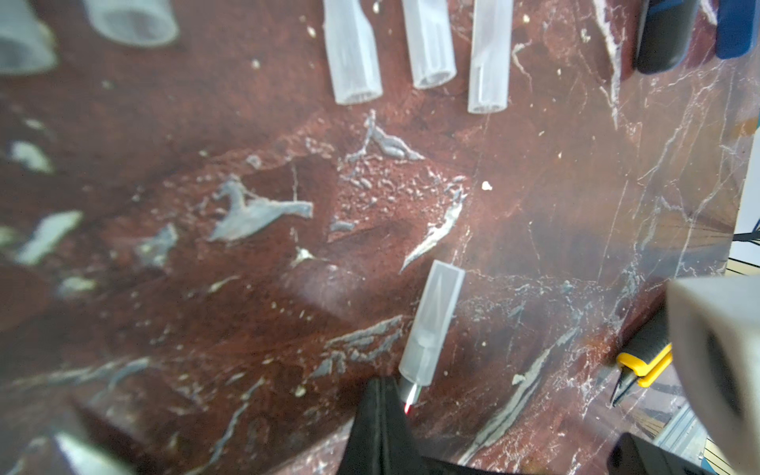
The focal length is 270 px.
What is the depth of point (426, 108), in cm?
8.9
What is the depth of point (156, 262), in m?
0.062
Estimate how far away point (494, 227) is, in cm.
11.3
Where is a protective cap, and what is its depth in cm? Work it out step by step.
Pixel: (432, 325)
Edge pixels: (414, 319), (447, 330)
Size in pixels = √((447 - 414)² + (330 - 319)²) = 35 px
Actual size ≈ 1.3 cm
Distance from the camera = focal length × actual size / size in pixels = 270 × 1.3 / 35 = 10.0 cm
